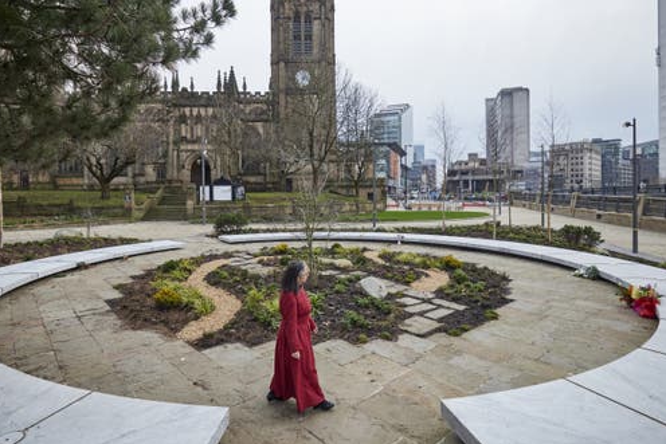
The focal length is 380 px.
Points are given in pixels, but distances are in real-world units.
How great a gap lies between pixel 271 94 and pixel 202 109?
9.55 meters

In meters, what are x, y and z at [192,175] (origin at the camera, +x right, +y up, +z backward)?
(-18.05, 6.11, -48.06)

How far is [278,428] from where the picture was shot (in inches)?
135

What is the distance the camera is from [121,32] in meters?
4.61

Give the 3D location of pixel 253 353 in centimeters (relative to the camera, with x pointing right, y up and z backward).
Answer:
(-104, -169, -503)

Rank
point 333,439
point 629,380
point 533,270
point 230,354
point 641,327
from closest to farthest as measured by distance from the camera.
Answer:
point 333,439
point 629,380
point 230,354
point 641,327
point 533,270

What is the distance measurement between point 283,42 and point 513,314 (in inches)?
2048

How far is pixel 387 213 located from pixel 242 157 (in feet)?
78.8

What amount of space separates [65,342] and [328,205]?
6.86 m

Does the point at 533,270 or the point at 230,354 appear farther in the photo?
the point at 533,270

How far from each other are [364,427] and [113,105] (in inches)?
223

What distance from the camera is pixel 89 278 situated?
881 cm

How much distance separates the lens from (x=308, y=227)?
27.9 feet

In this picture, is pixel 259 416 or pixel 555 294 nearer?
pixel 259 416

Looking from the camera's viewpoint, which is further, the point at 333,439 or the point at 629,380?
the point at 629,380

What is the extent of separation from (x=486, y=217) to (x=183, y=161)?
35608 millimetres

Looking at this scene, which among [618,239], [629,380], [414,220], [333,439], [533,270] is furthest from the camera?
[414,220]

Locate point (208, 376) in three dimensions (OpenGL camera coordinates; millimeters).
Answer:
(-1413, -1732, -4386)

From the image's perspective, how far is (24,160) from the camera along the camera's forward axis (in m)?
5.80

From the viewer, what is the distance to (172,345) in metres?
5.22

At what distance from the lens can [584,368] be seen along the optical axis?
4.65m

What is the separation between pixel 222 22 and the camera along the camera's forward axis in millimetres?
6041

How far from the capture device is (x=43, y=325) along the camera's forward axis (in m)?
5.85
